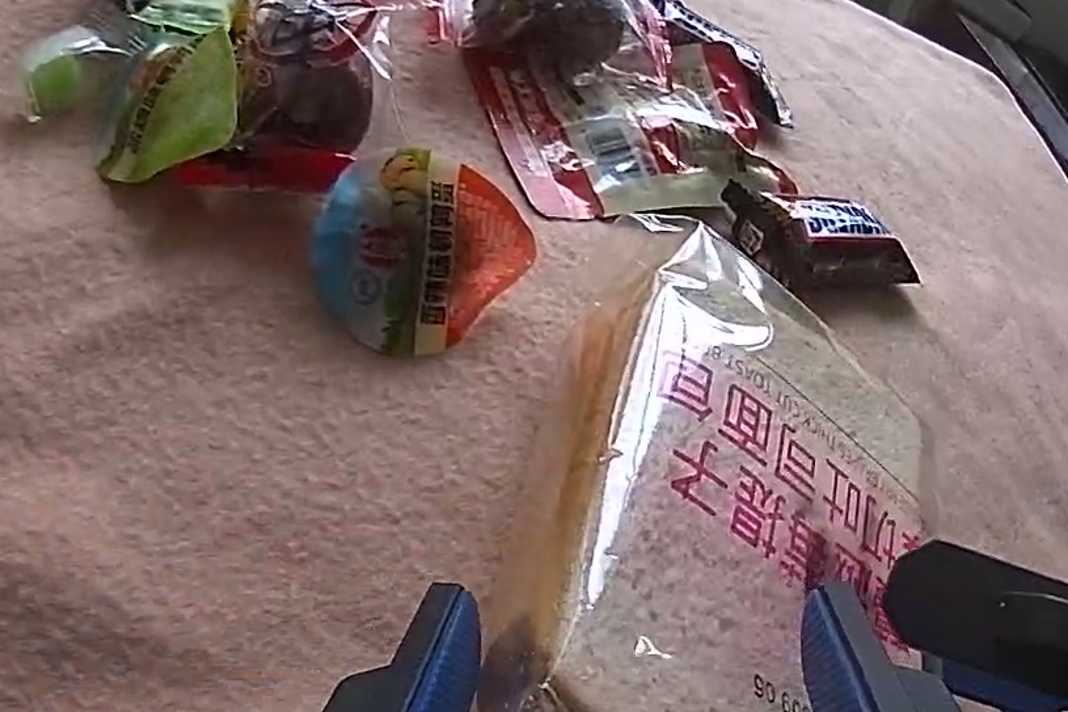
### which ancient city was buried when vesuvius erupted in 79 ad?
pompeii

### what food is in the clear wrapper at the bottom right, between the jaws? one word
bread

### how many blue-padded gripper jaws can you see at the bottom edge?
there are two blue-padded jaws.

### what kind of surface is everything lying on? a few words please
a soft, pinkish fuzzy cloth

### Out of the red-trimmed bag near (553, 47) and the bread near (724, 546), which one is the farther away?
the red-trimmed bag

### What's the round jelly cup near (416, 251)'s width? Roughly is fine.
4 cm

